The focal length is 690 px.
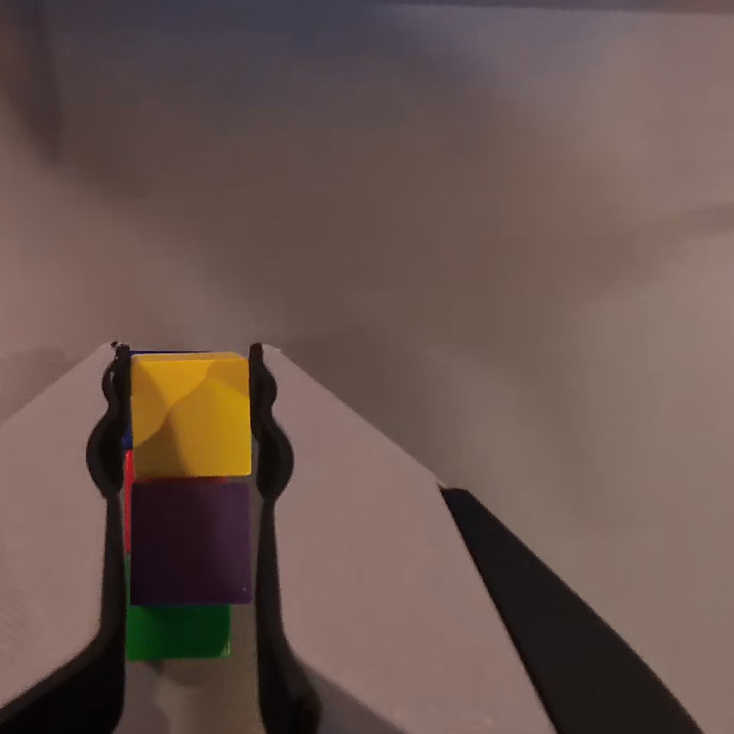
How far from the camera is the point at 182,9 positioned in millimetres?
227

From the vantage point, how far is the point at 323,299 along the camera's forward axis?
216 mm

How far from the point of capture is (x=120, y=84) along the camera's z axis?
21.2 centimetres

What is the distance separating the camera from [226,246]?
0.210 m

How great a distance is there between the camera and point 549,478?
0.736 ft

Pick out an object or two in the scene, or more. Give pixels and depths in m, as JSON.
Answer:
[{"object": "yellow cube", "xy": [191, 412], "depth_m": 0.137}, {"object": "purple cube", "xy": [191, 541], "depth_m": 0.135}]

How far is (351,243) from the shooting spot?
22.4 centimetres

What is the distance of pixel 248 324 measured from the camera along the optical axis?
205 mm
